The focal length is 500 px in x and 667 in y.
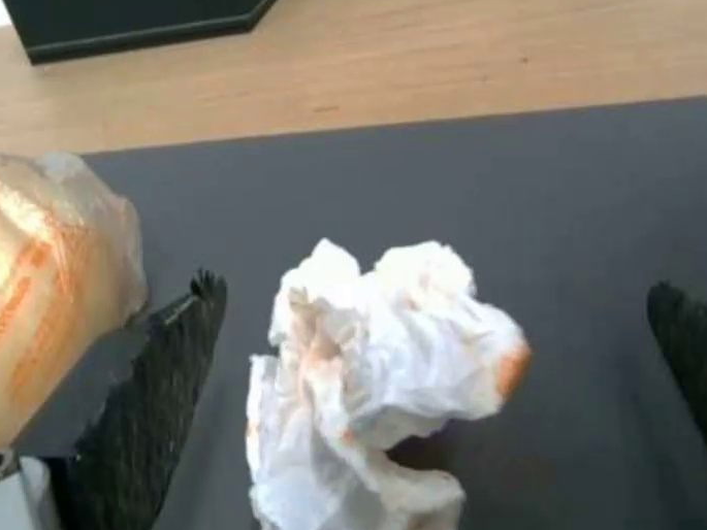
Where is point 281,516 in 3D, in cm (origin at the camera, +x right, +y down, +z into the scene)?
(-1.5, 4.0, 10.5)

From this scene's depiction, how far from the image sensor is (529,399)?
122 millimetres

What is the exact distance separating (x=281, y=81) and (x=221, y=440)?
21.2cm

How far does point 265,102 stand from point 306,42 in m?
0.071

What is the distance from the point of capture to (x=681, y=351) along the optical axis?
103mm

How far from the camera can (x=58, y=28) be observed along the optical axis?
44.0cm

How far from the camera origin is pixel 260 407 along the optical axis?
4.96 inches

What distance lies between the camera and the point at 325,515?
0.102 m

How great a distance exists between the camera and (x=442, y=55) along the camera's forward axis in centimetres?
27.9

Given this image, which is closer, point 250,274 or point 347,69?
point 250,274

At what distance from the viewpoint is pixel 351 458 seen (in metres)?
0.097

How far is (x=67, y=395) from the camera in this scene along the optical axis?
0.276 ft

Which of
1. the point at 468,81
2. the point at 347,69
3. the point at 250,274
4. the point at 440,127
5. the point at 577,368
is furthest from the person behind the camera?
the point at 347,69

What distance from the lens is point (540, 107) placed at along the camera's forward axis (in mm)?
218

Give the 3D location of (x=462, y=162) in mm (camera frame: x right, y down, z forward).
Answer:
(42, -30, 192)

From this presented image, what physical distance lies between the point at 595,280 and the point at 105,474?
128 mm

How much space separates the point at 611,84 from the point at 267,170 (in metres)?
0.155

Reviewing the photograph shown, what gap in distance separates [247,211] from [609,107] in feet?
0.493

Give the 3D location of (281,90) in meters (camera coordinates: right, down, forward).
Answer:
(-0.042, -0.077, 0.303)

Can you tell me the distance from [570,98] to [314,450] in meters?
0.173

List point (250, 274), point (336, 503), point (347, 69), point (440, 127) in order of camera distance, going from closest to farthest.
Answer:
point (336, 503)
point (250, 274)
point (440, 127)
point (347, 69)

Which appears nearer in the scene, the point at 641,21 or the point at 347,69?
the point at 641,21

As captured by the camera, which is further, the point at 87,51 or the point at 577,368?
the point at 87,51
